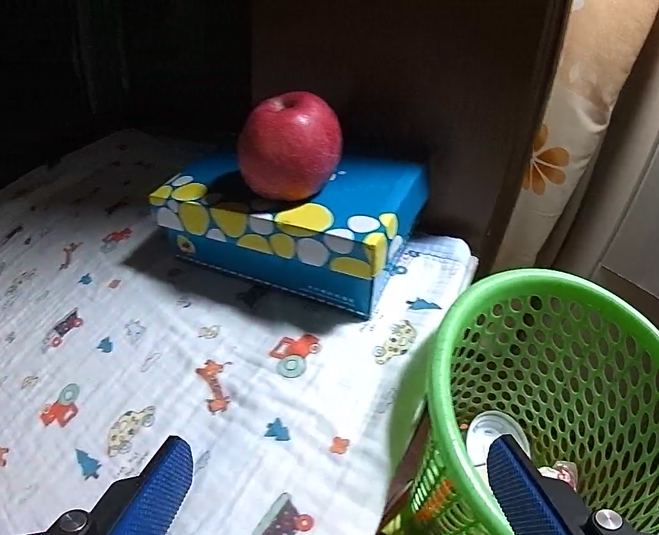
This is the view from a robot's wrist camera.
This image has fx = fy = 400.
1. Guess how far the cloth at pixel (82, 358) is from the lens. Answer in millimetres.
About 299 millimeters
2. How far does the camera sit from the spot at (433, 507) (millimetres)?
About 272 millimeters
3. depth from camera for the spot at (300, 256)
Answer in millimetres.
About 304 millimeters
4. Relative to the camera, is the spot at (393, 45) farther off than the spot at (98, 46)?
No
